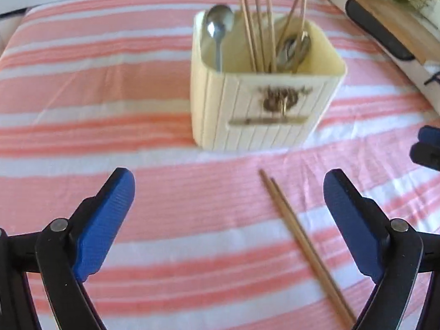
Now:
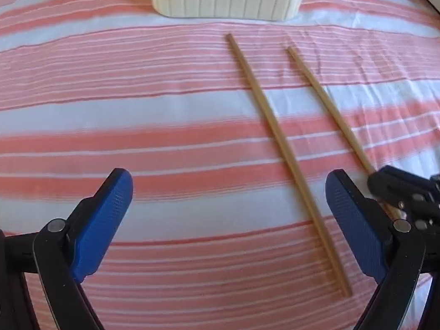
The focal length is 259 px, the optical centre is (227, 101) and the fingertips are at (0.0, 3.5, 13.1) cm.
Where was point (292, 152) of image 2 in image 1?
[315, 257]
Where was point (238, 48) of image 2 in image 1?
[271, 182]
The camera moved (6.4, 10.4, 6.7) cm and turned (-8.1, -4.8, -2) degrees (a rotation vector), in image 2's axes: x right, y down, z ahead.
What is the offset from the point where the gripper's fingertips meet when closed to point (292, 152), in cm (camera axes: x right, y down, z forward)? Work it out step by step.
In image 1: (315, 257)
Lens distortion: too large to triangulate
Estimated depth ≈ 17.6 cm
Right of the camera ≈ 4.6 cm
Down from the camera ≈ 3.6 cm
From the fingertips = (right, down, depth) − fingertips = (4.6, 3.6, 17.6) − (0.0, 3.5, 13.1) = (4.6, 0.1, 4.5) cm
Between the fingers? no
